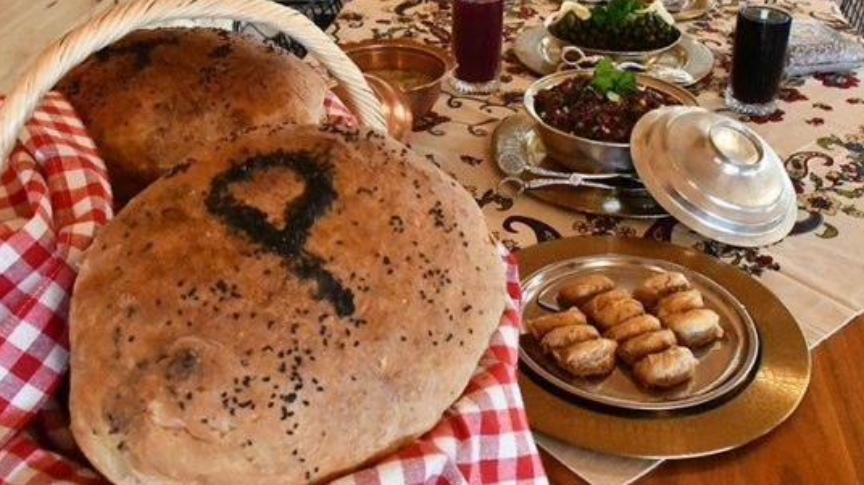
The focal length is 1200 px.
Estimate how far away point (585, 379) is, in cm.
132.9
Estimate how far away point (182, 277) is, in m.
0.998
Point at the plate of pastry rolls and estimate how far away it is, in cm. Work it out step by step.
Location: (635, 332)
Opposite edges: (523, 311), (758, 355)
Span in pixels = √((758 − 523)² + (355 − 311)²) = 239 px
True span ≈ 27.5 cm
Depth = focal length × true span / span in pixels = 1200 × 27.5 / 239 = 138.1 cm
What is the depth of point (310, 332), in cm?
99.3
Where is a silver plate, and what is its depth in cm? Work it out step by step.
Location: (621, 381)
Opposite edges: (523, 308), (755, 364)
Span in pixels = √((755 − 523)² + (364 − 308)²) = 239 px
True span ≈ 27.3 cm
Depth = focal length × true span / span in pixels = 1200 × 27.3 / 239 = 137.1 cm
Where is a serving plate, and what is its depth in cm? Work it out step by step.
Location: (689, 422)
Opposite edges: (521, 371), (808, 374)
Span in pixels = √((808 − 521)² + (374 − 371)²) = 287 px
True span ≈ 31.1 cm
Depth = focal length × true span / span in pixels = 1200 × 31.1 / 287 = 130.0 cm
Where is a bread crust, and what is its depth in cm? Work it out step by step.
Location: (182, 95)
Opposite edges: (79, 115), (315, 73)
Span in pixels = √((315 − 79)² + (115 − 73)²) = 240 px
True span ≈ 25.0 cm
Depth = focal length × true span / span in pixels = 1200 × 25.0 / 240 = 125.0 cm
